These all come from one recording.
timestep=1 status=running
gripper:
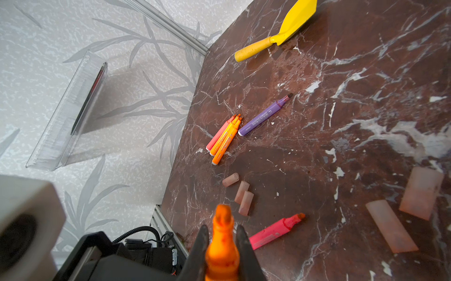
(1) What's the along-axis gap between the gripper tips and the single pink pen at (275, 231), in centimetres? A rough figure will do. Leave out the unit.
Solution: 7
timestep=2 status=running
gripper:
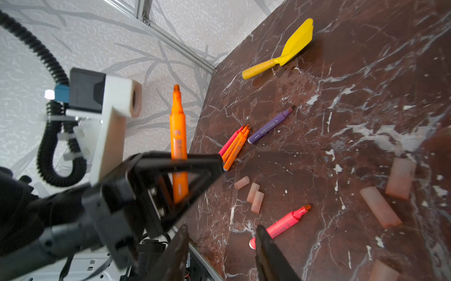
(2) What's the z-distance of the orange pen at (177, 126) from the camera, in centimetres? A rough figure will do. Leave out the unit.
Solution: 15
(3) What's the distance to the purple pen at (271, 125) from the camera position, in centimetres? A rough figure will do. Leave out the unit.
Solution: 33
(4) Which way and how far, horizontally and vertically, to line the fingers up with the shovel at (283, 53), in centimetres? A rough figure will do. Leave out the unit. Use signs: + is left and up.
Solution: [-16, +9]
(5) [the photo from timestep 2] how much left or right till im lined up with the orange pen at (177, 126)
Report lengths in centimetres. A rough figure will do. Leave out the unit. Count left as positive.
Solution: +4
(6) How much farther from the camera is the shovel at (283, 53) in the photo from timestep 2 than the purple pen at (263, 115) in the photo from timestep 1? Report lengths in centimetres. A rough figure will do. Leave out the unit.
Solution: 10
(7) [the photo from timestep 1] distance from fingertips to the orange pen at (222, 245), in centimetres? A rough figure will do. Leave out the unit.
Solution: 3
